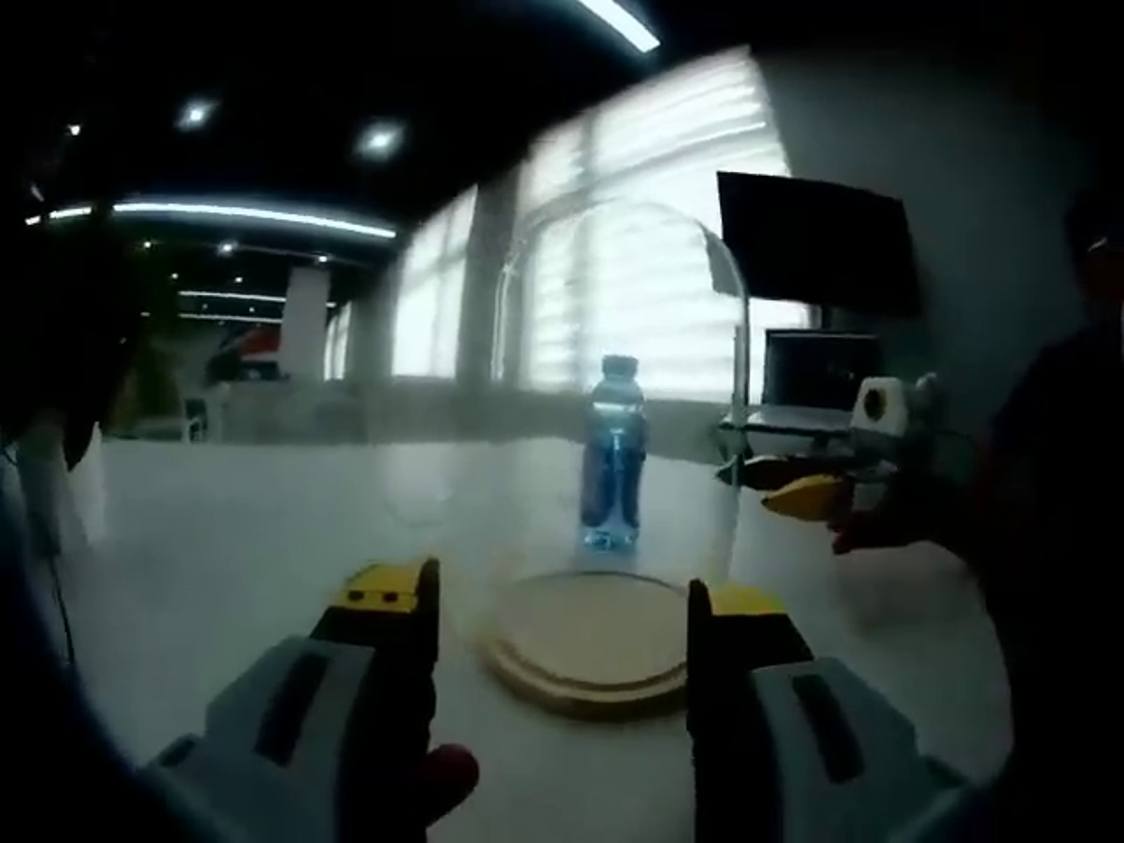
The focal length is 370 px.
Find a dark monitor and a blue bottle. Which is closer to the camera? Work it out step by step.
Dark monitor: pixel (814, 367), depth ≈ 90.9 cm
Blue bottle: pixel (615, 420), depth ≈ 38.8 cm
Depths: 38.8 < 90.9
Closer: blue bottle
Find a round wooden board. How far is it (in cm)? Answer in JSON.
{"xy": [590, 645], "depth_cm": 20.4}
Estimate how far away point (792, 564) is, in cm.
33.9
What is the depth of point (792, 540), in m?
0.411
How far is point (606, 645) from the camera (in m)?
0.203
